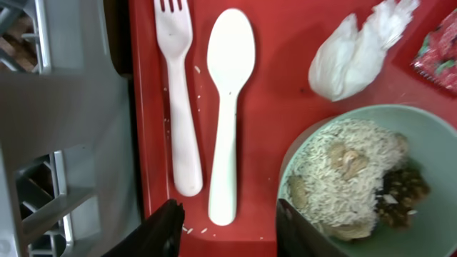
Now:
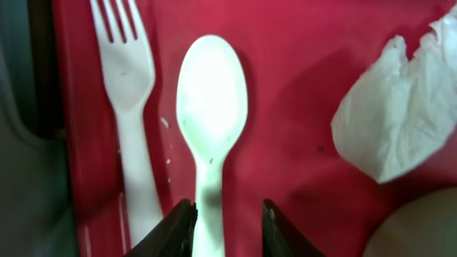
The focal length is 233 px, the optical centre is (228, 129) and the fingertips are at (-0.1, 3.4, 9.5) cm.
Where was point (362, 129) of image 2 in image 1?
[324, 68]
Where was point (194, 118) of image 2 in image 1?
[219, 65]
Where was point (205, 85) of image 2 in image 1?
[228, 43]
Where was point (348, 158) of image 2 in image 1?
[317, 89]
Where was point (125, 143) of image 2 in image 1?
[171, 82]
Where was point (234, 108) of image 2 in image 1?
[246, 59]
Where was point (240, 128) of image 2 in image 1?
[249, 73]
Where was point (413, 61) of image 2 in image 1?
[359, 30]
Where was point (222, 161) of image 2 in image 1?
[237, 95]
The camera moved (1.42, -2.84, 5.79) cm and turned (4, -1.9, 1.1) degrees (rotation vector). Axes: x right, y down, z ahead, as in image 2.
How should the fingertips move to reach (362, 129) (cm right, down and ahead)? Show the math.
Match in image 1: (324, 68)
Lens distortion: small
With the camera's turn undone = (324, 68) rotated by (-4, 1.9, -1.1) degrees = (331, 82)
Shift in y = 82 - 129 = -47 px
Pixels from centre = 82 - 129 = -47 px
Depth = (focal length × move down - pixels from centre × move ahead) / shift = (233 × (-2.84) - (-47) × 5.79) / (-47) = (-661.72 - (-272.13)) / (-47) = -389.59 / (-47) = 8.3 cm
Right of the camera = (x - centre x) × depth / focal length = (362 - 228) × 8.3 / 233 = 4.8 cm
Down from the camera = (y - centre y) × depth / focal length = (129 - 129) × 8.3 / 233 = 0.0 cm
From the fingertips = (right, down, depth) - fingertips = (4.8, 0.0, 8.3) - (-0.1, 3.4, 9.5) = (4.9, -3.4, -1.2) cm
Would the fingertips close on that exact spot? no
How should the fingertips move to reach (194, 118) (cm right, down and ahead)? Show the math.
Match in image 1: (219, 65)
Lens distortion: small
With the camera's turn undone = (219, 65) rotated by (-4, 1.9, -1.1) degrees = (226, 82)
Shift in y = 82 - 118 = -36 px
Pixels from centre = 82 - 129 = -47 px
Depth = (focal length × move down - pixels from centre × move ahead) / shift = (233 × (-2.84) - (-47) × 5.79) / (-36) = (-661.72 - (-272.13)) / (-36) = -389.59 / (-36) = 10.8 cm
Right of the camera = (x - centre x) × depth / focal length = (194 - 228) × 10.8 / 233 = -1.6 cm
Down from the camera = (y - centre y) × depth / focal length = (118 - 129) × 10.8 / 233 = -0.5 cm
From the fingertips = (right, down, depth) - fingertips = (-1.6, -0.5, 10.8) - (-0.1, 3.4, 9.5) = (-1.5, -3.9, 1.3) cm
Would the fingertips close on that exact spot? no
